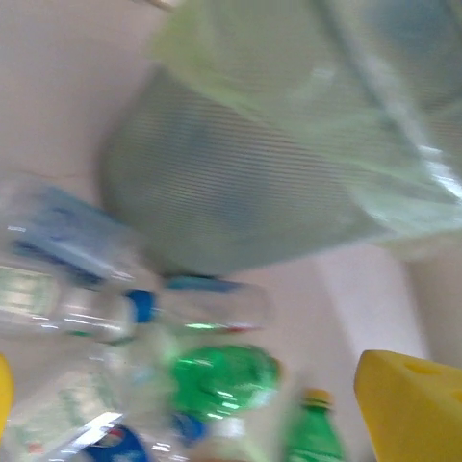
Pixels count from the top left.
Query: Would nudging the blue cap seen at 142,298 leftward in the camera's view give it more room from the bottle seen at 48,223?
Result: no
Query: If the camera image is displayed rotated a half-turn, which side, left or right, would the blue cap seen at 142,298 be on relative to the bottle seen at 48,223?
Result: left
